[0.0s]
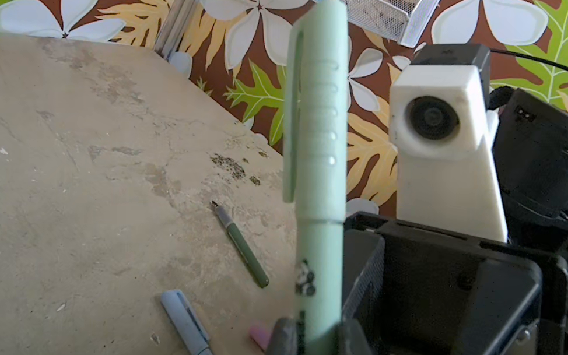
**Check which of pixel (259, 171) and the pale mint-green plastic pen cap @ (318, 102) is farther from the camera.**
pixel (259, 171)

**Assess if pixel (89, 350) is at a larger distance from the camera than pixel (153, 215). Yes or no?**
no

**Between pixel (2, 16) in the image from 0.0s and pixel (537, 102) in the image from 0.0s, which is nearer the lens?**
pixel (537, 102) in the image from 0.0s

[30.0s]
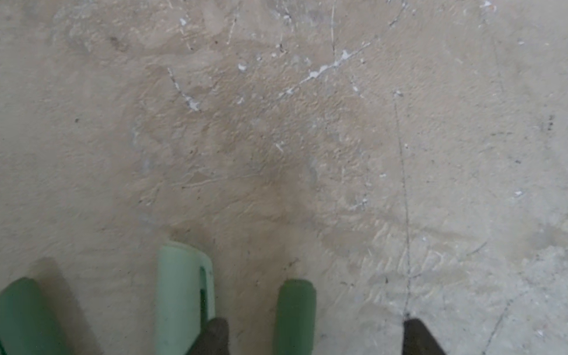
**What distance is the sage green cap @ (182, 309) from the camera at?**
13 cm

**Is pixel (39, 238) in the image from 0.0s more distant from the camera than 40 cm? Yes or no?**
no

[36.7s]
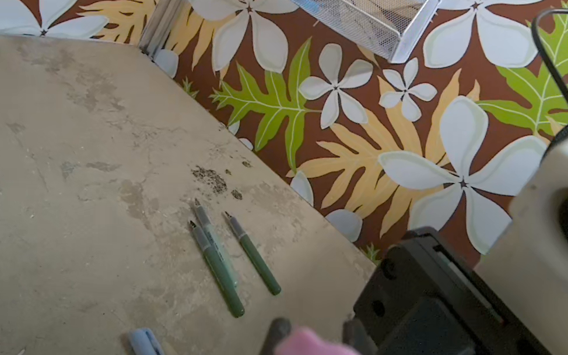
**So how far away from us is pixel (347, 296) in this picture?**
57 cm

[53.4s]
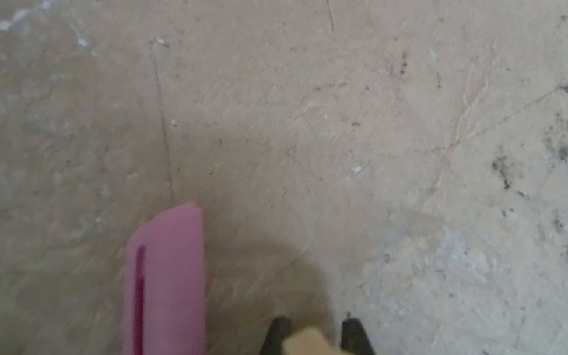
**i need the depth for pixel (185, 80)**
11 cm

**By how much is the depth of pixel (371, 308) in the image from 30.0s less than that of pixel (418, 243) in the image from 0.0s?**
3 cm

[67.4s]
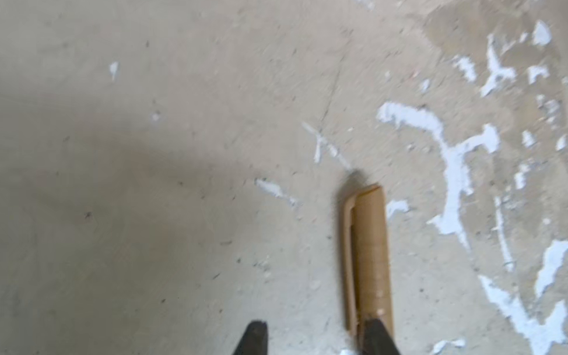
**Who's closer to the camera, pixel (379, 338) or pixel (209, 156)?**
pixel (379, 338)

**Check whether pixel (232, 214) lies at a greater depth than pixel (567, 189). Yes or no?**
no

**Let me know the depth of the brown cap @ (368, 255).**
15 cm

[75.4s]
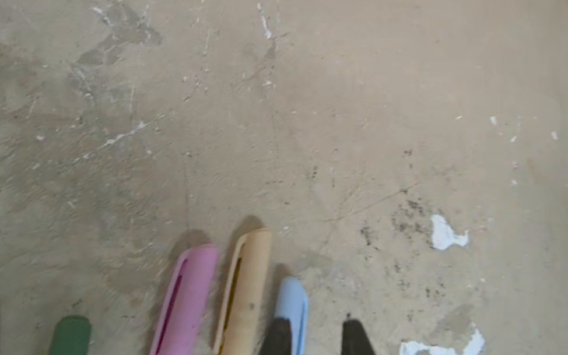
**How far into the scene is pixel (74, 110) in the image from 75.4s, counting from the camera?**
20 cm

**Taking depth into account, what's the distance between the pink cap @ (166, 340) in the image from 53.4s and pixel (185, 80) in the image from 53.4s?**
6 cm

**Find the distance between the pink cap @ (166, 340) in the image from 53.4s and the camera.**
9 cm

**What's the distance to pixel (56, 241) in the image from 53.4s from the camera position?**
10 cm

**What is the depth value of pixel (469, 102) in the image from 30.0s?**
16 cm

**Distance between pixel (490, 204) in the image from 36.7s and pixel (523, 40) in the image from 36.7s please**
26 cm

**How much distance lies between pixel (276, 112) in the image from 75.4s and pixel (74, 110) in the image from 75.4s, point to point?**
10 cm

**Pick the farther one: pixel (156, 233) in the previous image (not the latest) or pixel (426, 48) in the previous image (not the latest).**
pixel (426, 48) in the previous image (not the latest)

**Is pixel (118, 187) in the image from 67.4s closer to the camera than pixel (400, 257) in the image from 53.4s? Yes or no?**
no

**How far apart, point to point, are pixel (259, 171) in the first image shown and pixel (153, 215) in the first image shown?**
23 cm

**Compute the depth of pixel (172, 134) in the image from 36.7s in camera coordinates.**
62 cm

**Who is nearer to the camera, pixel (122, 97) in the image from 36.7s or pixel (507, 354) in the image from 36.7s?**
pixel (507, 354) in the image from 36.7s

